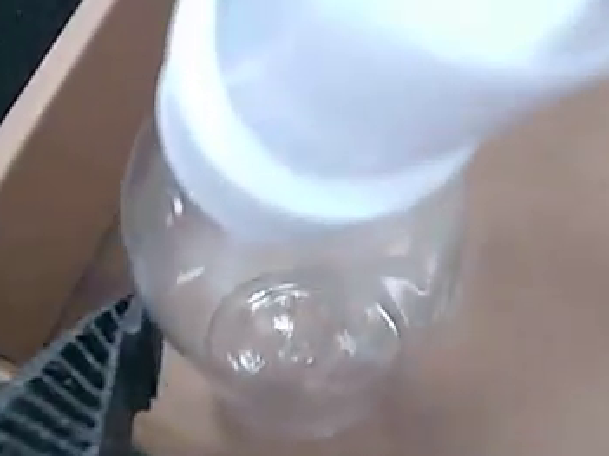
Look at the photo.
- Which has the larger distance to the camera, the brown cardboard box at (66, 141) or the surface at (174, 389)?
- the surface at (174, 389)
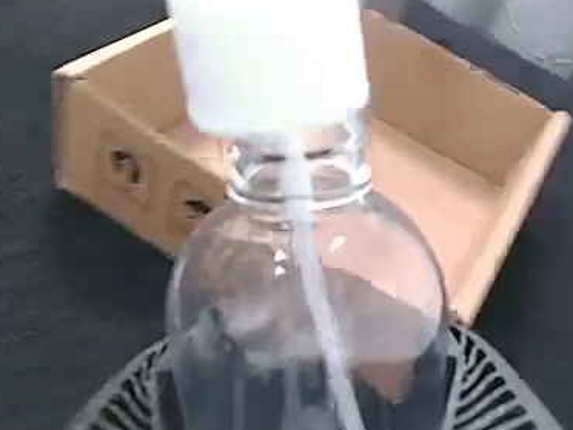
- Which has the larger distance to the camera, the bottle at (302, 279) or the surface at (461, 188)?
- the surface at (461, 188)
